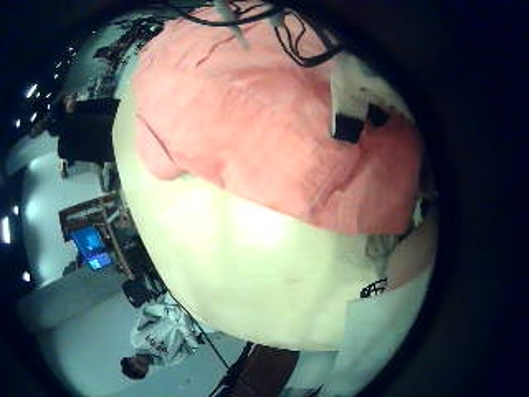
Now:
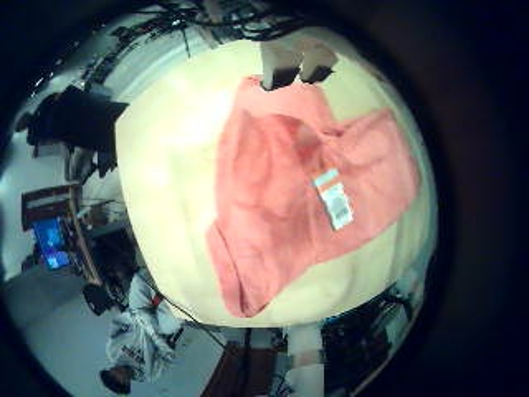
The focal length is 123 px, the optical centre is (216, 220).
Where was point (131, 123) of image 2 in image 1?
[118, 130]
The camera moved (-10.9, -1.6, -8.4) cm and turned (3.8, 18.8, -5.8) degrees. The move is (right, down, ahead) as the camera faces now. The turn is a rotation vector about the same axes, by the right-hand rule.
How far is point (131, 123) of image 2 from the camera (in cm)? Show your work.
Same point in image 1: (118, 130)
Lens distortion: too large to triangulate
Estimated depth: about 26.8 cm
